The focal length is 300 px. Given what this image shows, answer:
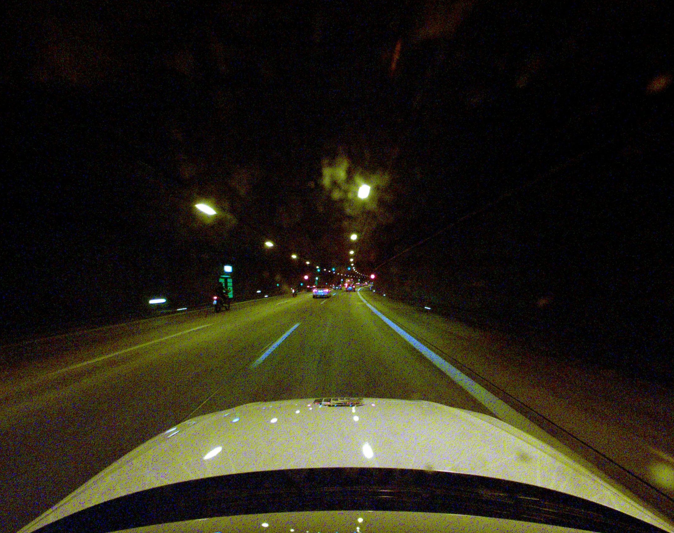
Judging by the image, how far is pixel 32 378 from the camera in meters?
5.06

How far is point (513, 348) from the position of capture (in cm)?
690

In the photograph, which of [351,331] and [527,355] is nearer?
[527,355]

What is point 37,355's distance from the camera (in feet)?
22.3

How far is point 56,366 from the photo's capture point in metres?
5.76

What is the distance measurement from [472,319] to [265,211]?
33.1 ft

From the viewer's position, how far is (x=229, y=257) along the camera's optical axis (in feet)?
94.0

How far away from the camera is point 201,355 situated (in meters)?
6.52

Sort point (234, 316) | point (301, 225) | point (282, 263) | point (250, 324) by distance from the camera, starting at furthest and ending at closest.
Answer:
point (282, 263), point (301, 225), point (234, 316), point (250, 324)

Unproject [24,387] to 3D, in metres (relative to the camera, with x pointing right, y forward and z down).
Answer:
(-4.80, 4.57, 1.84)

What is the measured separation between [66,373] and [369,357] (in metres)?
5.55

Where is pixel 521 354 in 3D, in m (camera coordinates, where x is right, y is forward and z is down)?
(3.86, 6.32, 1.82)

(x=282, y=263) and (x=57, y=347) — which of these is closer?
(x=57, y=347)

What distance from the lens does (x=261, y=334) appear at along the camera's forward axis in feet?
30.4

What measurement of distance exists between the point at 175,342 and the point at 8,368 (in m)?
3.15

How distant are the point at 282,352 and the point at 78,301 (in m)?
10.6

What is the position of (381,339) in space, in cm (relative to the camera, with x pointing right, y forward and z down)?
(122, 820, 197)

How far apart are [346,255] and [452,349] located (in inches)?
1309

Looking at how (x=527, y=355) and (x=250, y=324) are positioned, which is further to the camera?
(x=250, y=324)

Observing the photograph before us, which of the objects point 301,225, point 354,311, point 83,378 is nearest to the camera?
point 83,378

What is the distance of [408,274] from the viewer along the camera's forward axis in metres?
25.7

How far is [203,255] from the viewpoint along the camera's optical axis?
74.6ft

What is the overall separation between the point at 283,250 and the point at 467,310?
1998 centimetres
